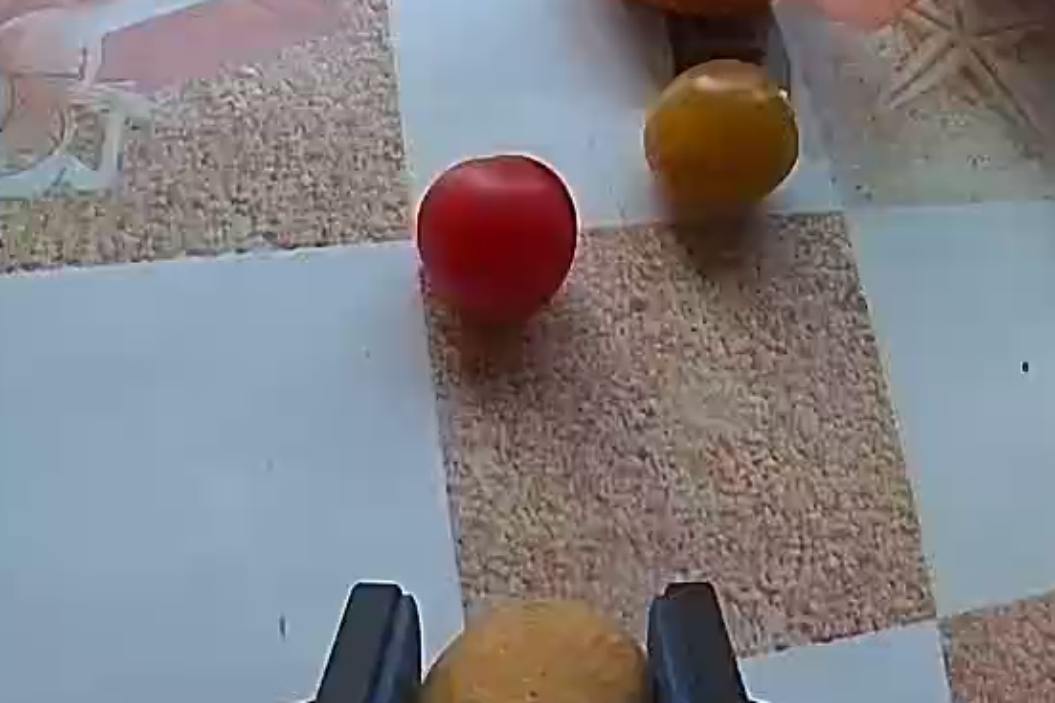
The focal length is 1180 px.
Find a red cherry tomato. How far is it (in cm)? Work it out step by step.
Location: (496, 221)
Opposite edges: (495, 156), (495, 322)
Span in pixels = 322 − 156 = 166 px
Real span ≈ 2.2 cm
Distance = focal length × real span ÷ span in pixels = 1180 × 2.2 ÷ 166 = 15.6 cm
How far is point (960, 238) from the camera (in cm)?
18.1
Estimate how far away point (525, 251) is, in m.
0.152
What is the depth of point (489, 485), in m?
0.154
